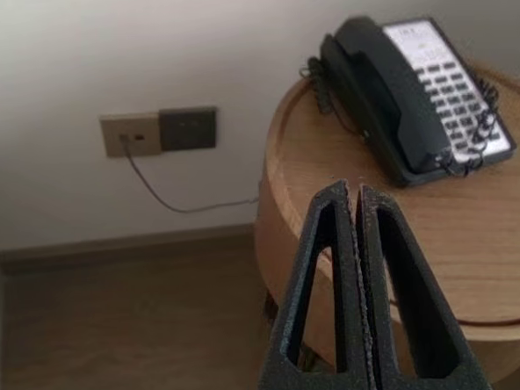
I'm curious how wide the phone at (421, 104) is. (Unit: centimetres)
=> Approximately 22.0 cm.
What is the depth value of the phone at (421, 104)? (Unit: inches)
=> Approximately 23.1 in.
